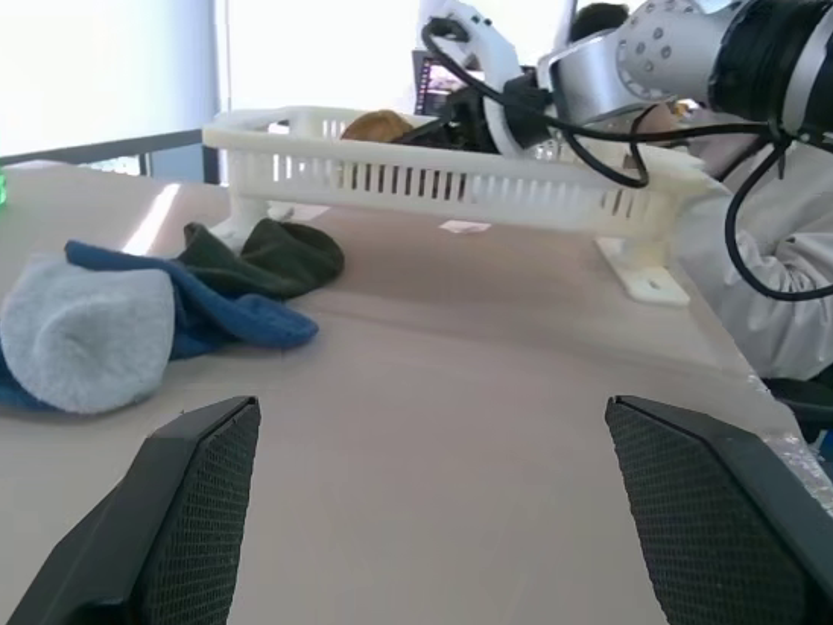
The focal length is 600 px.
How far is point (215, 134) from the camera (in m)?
0.410
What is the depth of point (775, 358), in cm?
78.0
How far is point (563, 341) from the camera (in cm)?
38.1
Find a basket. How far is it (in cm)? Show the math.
Location: (549, 190)
Edge pixels: (226, 166), (672, 227)
Apparent size = √((672 - 226)² + (227 - 166)²) = 450 px
True size ≈ 30.9 cm
Depth = focal length × true size / apparent size = 600 × 30.9 / 450 = 41.2 cm
